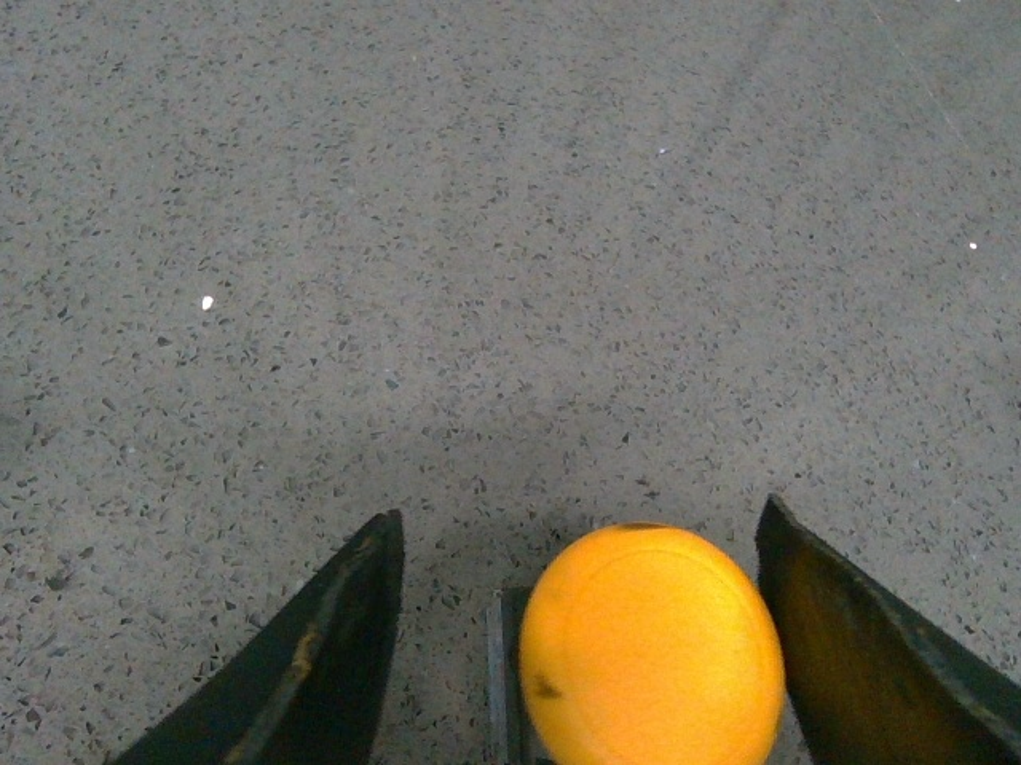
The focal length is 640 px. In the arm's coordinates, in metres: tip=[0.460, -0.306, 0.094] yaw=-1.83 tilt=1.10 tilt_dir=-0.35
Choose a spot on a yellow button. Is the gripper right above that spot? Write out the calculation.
Yellow button: pixel (650, 644)
Spot straight below the gripper: (491, 617)
Offset right in the image ~ 0.007 m
Offset up in the image ~ -0.020 m
Image right, in the arm's axes = (cos(yaw), sin(yaw)) = (cos(-1.83), sin(-1.83)) = (-0.256, -0.967)
Image up, in the arm's axes = (-sin(yaw), cos(yaw)) = (0.967, -0.256)
Move = offset right * image right + offset up * image up = 0.007 * (-0.256, -0.967) + (-0.020) * (0.967, -0.256) = (-0.021, -0.002) m
Goal = tip + move = (0.460, -0.306) + (-0.021, -0.002) = (0.439, -0.308) m
Distance to move = sqrt((-0.021)**2 + (-0.002)**2) = 0.021 m
Lined up (within 0.02 m)? 0.021 >= 0.02, so no
